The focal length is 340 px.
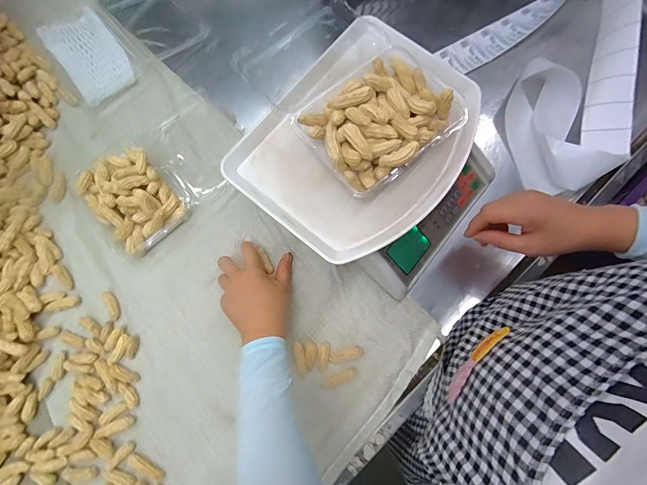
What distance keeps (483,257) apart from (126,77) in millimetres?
648

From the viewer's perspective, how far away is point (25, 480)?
45.4cm

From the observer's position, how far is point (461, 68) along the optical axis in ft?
1.850

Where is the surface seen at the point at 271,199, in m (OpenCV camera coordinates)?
(-0.062, -0.051, 0.404)

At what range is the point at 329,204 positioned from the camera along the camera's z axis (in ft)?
1.338

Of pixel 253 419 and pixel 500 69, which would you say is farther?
pixel 500 69

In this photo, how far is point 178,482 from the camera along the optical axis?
454 millimetres

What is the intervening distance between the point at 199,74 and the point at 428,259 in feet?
1.588

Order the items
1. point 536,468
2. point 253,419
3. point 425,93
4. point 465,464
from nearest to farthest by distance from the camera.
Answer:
point 536,468 < point 465,464 < point 253,419 < point 425,93

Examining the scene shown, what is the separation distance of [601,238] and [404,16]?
1.587 feet

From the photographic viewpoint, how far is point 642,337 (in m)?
0.194

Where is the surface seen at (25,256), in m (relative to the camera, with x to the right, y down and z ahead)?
(-0.460, 0.021, 0.520)

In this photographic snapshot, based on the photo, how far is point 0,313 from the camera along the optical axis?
0.494m

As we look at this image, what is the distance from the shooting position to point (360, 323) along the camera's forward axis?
19.07 inches

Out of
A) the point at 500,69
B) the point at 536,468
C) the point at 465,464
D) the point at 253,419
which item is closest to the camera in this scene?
the point at 536,468

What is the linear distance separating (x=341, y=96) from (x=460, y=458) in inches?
13.93

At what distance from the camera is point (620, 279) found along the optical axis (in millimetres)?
236

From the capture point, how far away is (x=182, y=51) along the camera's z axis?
59.1cm

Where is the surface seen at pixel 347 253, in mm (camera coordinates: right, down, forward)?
(27, 12, 386)

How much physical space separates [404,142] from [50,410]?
1.945 ft

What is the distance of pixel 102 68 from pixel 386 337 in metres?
0.634

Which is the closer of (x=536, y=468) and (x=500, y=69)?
(x=536, y=468)

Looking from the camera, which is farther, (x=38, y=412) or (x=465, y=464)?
(x=38, y=412)
